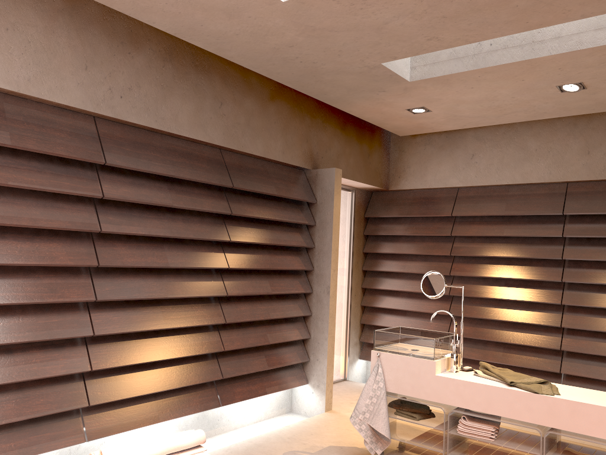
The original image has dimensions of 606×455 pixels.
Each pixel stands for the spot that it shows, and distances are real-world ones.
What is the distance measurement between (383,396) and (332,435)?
0.78 meters

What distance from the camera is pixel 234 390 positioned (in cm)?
375

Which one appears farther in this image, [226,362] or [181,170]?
[226,362]

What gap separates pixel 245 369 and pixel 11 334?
5.52 feet

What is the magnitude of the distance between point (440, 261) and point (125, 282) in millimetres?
3173

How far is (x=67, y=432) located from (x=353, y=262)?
333 centimetres

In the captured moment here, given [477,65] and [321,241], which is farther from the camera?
[321,241]

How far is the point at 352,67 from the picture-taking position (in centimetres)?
345

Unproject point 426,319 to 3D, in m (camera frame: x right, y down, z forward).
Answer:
(1.23, 0.91, 5.19)

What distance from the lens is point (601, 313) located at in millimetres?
4276

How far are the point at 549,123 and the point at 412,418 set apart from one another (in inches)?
117

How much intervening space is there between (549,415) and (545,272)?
7.12 feet

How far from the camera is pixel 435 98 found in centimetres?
400

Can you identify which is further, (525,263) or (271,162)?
(525,263)

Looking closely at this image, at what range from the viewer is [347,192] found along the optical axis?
547cm

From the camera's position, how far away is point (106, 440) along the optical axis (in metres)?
3.12

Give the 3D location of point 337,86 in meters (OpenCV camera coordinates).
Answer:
(0.25, -1.03, 3.84)

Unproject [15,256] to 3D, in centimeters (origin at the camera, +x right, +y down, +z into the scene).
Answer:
(-140, 14, 256)

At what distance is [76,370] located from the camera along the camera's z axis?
2.79 meters

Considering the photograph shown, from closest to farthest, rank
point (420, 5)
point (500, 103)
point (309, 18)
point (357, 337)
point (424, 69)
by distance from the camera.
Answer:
point (420, 5) < point (309, 18) < point (424, 69) < point (500, 103) < point (357, 337)

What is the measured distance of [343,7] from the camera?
2.63m

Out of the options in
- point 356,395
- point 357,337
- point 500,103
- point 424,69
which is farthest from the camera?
point 357,337

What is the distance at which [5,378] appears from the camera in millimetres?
2514
